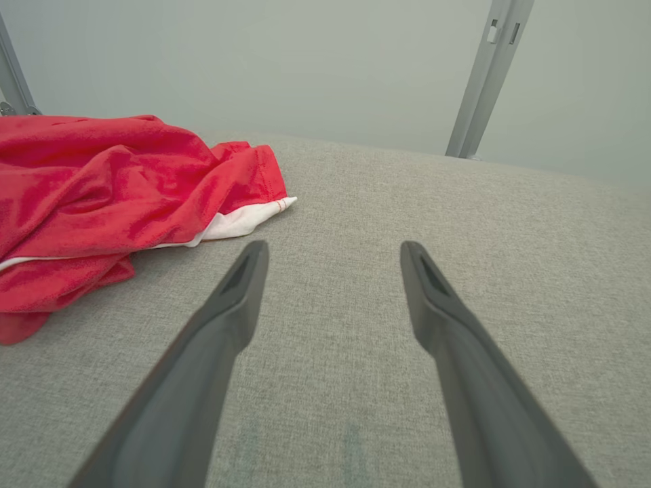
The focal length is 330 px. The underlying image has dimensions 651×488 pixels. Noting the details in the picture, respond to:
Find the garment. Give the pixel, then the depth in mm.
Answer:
[59,202], 176 mm

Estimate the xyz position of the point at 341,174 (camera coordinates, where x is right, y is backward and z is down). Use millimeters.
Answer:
(17, -339, -72)

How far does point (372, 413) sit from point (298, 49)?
64.9 centimetres

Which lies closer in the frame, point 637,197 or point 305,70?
point 637,197

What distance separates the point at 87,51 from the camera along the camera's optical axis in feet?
2.155

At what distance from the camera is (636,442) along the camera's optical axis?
164 mm

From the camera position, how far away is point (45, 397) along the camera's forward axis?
0.162 metres

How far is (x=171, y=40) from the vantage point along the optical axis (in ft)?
2.065

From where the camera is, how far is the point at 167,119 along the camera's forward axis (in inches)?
29.06

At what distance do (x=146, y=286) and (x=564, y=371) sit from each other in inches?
10.24

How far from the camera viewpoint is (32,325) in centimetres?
18.2

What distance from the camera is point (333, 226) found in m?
0.271

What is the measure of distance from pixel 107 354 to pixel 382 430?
0.152 m

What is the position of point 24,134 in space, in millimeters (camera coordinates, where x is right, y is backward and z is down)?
(-183, -191, -67)

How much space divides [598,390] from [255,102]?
0.707 meters

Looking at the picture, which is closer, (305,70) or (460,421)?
(460,421)

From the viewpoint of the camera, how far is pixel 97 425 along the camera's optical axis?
15.6cm

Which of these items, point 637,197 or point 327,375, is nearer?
point 327,375
